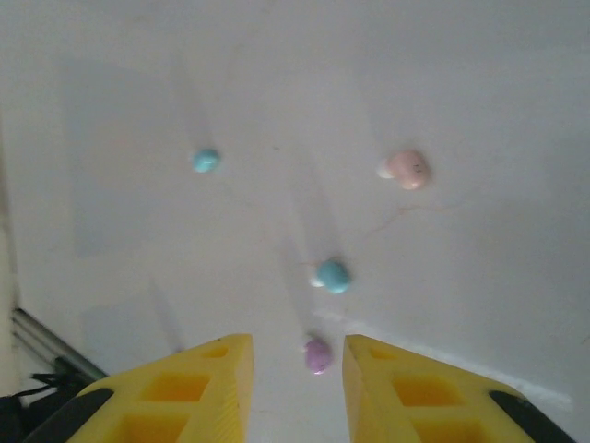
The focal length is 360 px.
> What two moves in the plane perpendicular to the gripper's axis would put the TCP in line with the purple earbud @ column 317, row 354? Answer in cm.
right by 1.4 cm; down by 12.1 cm
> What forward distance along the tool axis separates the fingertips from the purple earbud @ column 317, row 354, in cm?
around 11.2 cm
